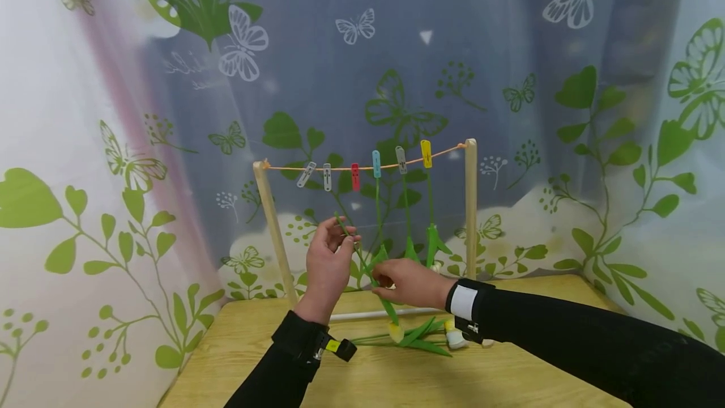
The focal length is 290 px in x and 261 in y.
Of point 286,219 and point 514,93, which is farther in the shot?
point 286,219

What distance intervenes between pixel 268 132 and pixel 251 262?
0.385 meters

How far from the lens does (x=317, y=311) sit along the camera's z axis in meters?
0.417

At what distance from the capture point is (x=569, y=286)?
0.745 meters

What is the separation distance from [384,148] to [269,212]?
10.89 inches

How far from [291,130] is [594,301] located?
0.812 meters

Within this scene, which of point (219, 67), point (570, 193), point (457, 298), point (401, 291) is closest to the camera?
point (457, 298)

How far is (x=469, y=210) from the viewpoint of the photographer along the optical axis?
0.570 m

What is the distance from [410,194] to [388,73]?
0.284m

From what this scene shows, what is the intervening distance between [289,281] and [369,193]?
283mm

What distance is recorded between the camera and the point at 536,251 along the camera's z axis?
73.3cm

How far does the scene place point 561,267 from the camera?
0.769m

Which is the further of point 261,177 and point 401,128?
point 401,128

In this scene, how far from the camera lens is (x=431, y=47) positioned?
0.520 meters

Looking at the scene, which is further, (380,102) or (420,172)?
(420,172)

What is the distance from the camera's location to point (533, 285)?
30.30 inches

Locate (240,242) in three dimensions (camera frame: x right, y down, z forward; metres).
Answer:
(-0.310, 0.109, 0.728)

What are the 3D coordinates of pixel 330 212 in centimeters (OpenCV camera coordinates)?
(-7.4, 2.2, 67.0)

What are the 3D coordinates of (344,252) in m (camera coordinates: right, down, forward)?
(-0.029, 0.087, 0.465)

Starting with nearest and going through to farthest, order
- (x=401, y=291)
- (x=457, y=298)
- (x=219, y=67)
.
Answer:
(x=457, y=298) → (x=401, y=291) → (x=219, y=67)

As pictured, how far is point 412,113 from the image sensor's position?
572 mm

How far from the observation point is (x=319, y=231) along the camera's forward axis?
0.476 meters

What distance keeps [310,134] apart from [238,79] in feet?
0.573
